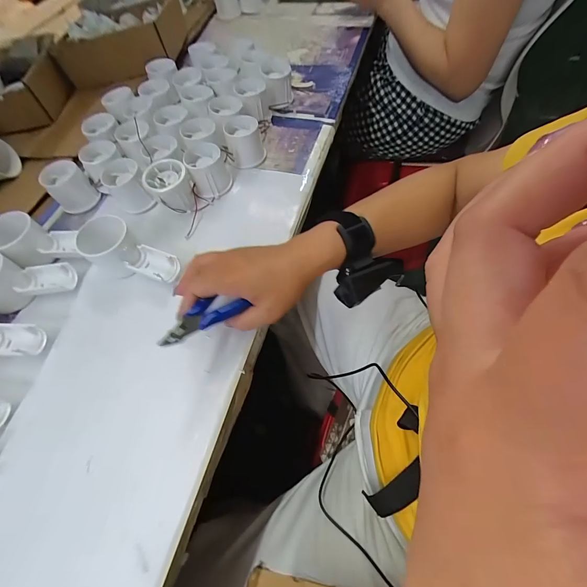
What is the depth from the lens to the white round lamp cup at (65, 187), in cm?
43.4
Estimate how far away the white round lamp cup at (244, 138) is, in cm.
45.0
